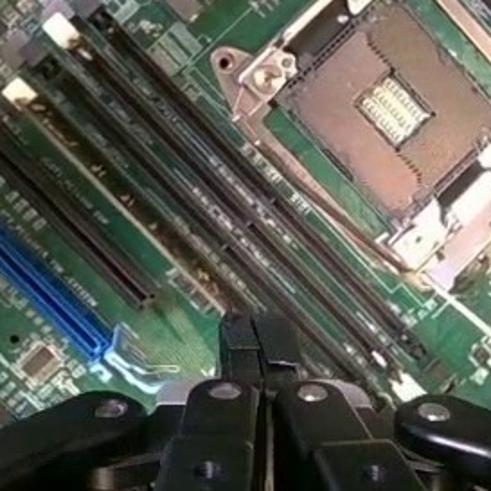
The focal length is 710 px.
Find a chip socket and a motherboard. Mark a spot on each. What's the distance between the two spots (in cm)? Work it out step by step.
Chip socket: pixel (385, 99), depth ~ 22.2 cm
Motherboard: pixel (133, 89), depth ~ 21.5 cm
Gap in the image plane ~ 7.8 cm
Depth gap = 22.2 - 21.5 = 0.7 cm
Straight-line distance = sqrt(gap in the image plane**2 + depth gap**2) = sqrt(7.8**2 + 0.7**2) = 7.8 cm
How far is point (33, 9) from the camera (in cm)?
21.5
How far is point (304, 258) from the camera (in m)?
0.223
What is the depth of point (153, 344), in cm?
22.3
